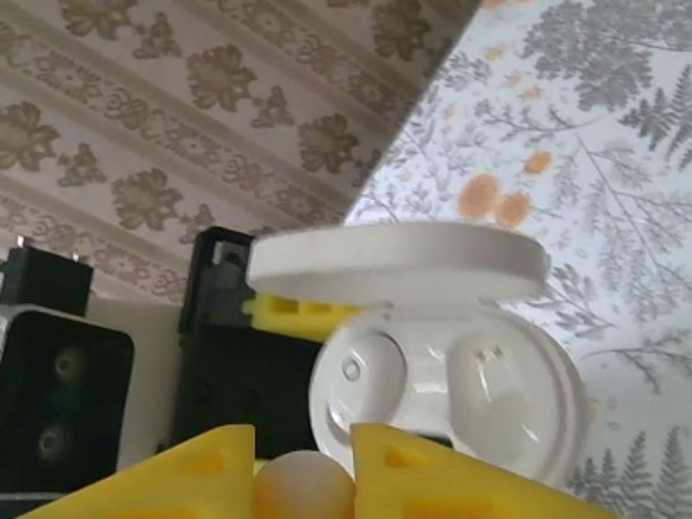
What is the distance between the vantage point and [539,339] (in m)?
0.14

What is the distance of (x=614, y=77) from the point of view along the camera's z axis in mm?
492

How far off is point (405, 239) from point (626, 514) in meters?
0.32

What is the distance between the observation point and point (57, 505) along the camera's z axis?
0.231 feet

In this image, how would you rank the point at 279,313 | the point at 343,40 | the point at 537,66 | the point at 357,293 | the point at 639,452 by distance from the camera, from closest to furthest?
1. the point at 357,293
2. the point at 279,313
3. the point at 639,452
4. the point at 537,66
5. the point at 343,40

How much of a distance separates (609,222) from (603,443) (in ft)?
0.44

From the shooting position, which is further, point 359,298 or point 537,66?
point 537,66

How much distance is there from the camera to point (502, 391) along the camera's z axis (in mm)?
139

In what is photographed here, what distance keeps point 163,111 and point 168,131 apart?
0.066 ft

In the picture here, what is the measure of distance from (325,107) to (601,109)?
0.31 m

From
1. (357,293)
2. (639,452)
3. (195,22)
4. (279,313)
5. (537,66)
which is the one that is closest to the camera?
(357,293)

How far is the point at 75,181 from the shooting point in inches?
25.22

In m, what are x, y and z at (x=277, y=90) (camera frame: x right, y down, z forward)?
(-0.069, -0.170, 0.686)

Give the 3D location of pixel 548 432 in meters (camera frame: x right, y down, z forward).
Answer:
(0.037, 0.031, 0.133)

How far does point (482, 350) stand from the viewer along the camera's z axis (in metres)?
0.14

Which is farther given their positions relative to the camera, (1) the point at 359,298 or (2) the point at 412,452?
(1) the point at 359,298

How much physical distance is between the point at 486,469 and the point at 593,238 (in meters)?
0.40

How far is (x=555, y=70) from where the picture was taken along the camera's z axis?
0.54 meters

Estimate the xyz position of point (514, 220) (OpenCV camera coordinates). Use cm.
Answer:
(12.1, -2.9, 51.2)

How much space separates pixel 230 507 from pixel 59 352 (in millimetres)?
109

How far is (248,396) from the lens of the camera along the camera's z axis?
203mm

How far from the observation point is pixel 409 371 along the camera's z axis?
15.0 centimetres

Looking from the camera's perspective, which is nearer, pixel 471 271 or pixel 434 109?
pixel 471 271
